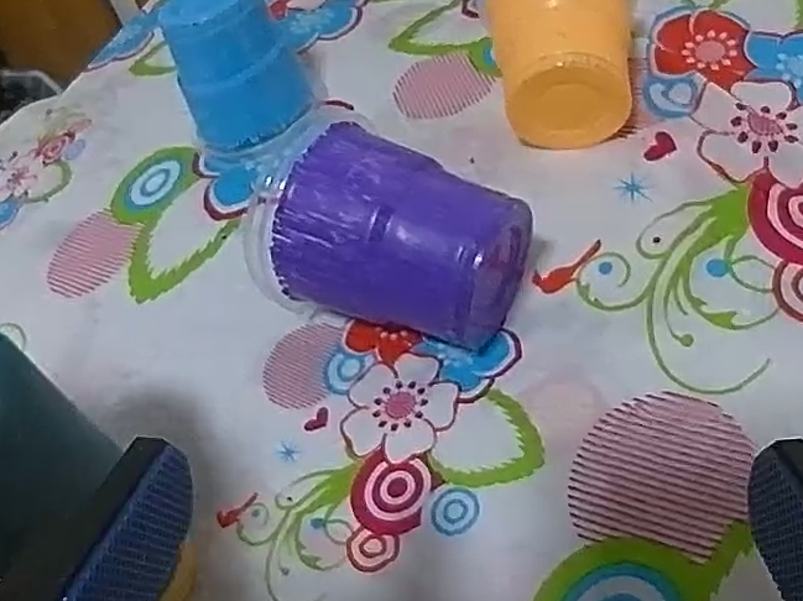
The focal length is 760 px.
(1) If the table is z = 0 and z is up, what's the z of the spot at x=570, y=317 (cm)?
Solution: Around 0.0cm
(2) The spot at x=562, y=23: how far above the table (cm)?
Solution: Around 5.4cm
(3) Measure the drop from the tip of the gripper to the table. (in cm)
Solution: Around 10.3cm
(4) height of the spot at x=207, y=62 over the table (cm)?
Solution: Around 5.6cm
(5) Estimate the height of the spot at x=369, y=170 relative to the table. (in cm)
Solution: Around 6.4cm
